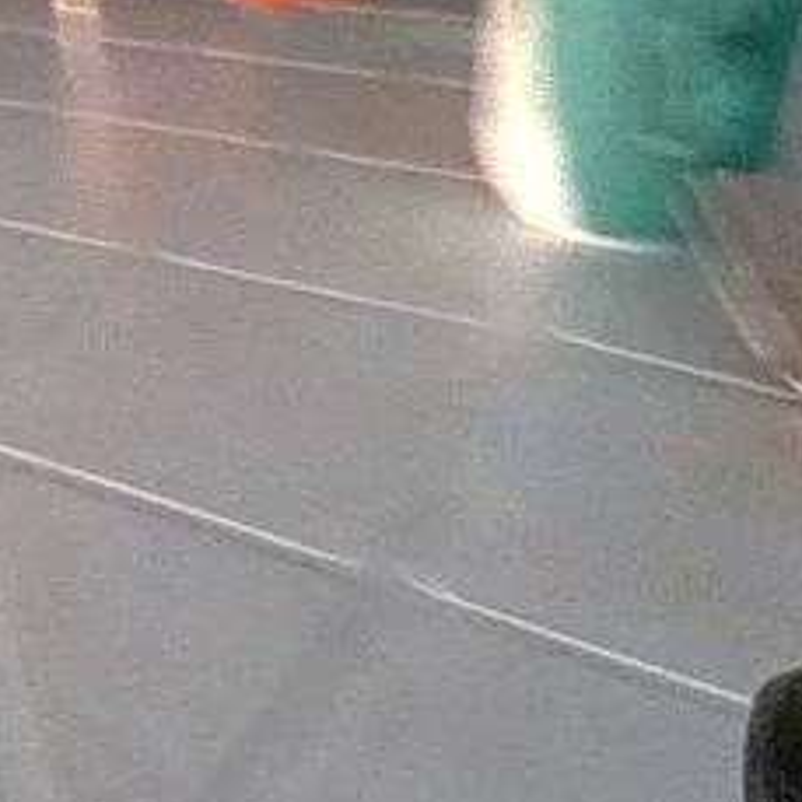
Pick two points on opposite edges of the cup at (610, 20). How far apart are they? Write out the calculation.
Real size ≈ 7.5 cm
Edge pixels: (484, 7), (798, 40)
Apparent size = √((798 − 484)² + (40 − 7)²) = 316 px
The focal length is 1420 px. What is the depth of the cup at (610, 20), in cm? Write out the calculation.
Distance = focal length × real size ÷ apparent size = 1420 × 7.5 ÷ 316 = 33.7 cm
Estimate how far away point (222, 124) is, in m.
0.48
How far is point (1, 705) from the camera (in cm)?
20.1
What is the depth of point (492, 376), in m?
0.29
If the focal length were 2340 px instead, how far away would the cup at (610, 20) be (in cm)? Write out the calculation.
Distance = focal length × real size ÷ apparent size = 2340 × 7.5 ÷ 316 = 55.5 cm
